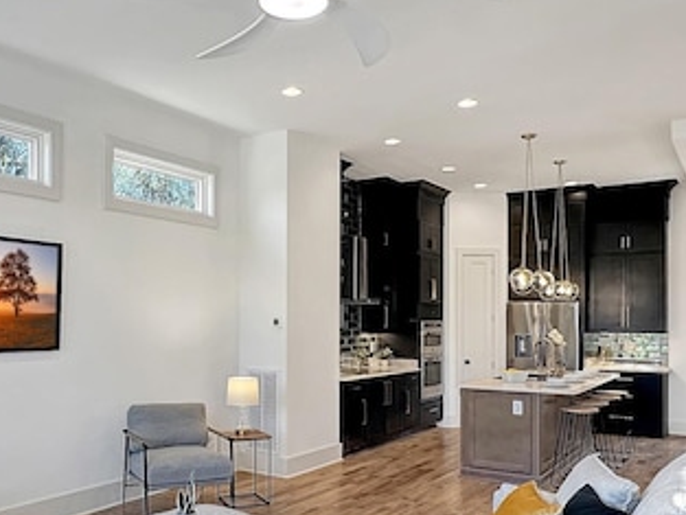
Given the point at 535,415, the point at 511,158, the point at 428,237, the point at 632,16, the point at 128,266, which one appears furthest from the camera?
the point at 428,237

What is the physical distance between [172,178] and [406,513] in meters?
3.25

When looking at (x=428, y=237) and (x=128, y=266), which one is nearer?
(x=128, y=266)

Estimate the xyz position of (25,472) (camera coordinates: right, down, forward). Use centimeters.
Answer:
(-208, 140, 435)

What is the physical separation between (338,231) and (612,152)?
110 inches

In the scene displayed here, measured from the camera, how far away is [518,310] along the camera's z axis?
31.6ft

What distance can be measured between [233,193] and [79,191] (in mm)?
1749

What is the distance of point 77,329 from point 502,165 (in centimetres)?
509

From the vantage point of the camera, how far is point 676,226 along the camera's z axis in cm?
920

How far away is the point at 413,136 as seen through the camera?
6.71 meters

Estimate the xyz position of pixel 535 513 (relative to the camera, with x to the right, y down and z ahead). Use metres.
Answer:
(0.71, 0.96, 2.73)

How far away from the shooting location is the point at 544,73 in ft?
16.5

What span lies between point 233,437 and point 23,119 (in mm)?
2641

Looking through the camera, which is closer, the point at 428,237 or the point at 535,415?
the point at 535,415

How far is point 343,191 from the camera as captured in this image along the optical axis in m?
8.29

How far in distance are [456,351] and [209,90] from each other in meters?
5.79

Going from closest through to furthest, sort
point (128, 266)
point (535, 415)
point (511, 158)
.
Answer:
point (128, 266)
point (535, 415)
point (511, 158)

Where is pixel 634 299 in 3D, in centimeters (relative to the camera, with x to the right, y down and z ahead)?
(348, 53, 916)

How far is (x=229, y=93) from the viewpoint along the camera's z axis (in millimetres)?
5234

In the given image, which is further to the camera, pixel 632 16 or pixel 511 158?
pixel 511 158

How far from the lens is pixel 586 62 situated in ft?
15.9

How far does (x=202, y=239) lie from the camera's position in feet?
19.8

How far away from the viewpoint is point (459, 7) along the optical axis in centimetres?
394
